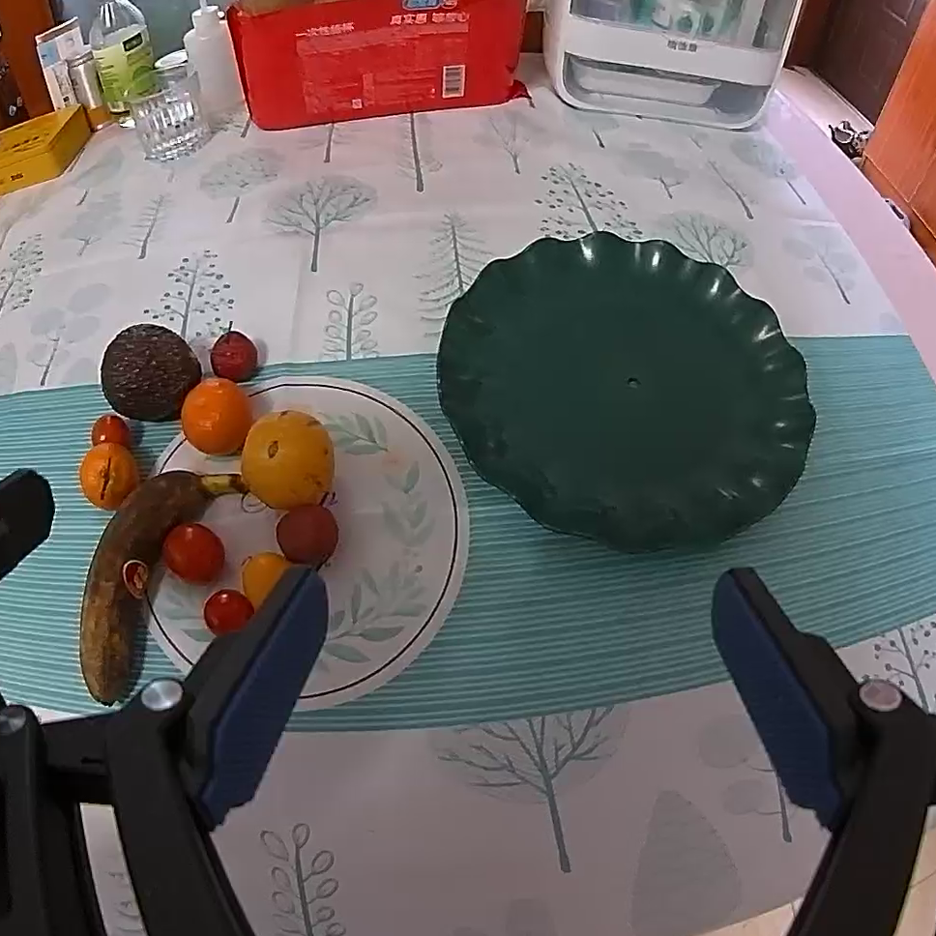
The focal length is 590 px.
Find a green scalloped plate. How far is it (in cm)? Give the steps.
Location: (611, 379)
Edges: (441, 334), (809, 447)
Size in the image = sqrt((809 - 441)^2 + (447 - 334)^2) = 385 px
True size: about 24.0 cm
Depth = focal length * true size / size in the image = 590 * 24.0 / 385 = 36.8 cm
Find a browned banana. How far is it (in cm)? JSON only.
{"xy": [165, 501], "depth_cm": 28.4}
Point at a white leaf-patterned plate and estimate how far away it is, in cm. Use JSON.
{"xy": [401, 510], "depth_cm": 32.3}
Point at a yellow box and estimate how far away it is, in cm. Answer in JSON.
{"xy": [52, 143], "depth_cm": 46.5}
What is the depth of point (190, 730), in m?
0.067
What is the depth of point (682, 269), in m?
0.417
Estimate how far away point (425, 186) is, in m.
0.486
